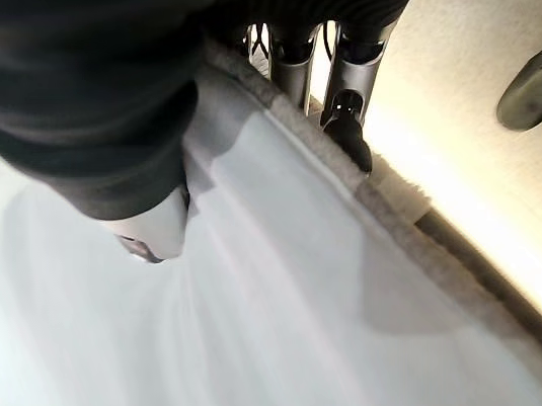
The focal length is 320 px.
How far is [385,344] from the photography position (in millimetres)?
109

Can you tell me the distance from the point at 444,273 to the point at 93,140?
0.339ft

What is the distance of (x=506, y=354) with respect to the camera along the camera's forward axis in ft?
0.322

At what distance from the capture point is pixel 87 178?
70 mm

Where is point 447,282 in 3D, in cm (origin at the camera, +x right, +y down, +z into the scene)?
(5.3, 2.4, 10.2)

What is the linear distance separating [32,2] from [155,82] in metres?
0.022

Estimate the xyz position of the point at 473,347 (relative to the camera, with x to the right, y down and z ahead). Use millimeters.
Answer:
(61, 44, 101)

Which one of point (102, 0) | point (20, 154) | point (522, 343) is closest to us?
point (102, 0)

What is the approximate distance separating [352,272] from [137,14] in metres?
0.092

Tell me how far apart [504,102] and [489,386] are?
0.620m

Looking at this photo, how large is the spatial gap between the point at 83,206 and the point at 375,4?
9.2 centimetres

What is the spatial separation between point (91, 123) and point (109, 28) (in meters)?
0.018

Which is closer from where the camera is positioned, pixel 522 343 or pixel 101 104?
pixel 101 104

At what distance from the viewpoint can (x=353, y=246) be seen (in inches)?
4.12

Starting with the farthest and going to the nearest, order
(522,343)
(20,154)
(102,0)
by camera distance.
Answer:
(522,343), (20,154), (102,0)

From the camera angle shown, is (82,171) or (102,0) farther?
(82,171)

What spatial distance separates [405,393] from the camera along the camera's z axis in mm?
107

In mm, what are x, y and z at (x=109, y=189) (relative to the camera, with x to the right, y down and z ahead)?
(-41, -3, 79)

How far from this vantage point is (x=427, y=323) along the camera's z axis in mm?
106

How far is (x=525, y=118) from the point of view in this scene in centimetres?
56.5

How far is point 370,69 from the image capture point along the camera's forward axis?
4.80 inches

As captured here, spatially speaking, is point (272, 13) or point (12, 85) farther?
point (272, 13)

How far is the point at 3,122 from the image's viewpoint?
55mm
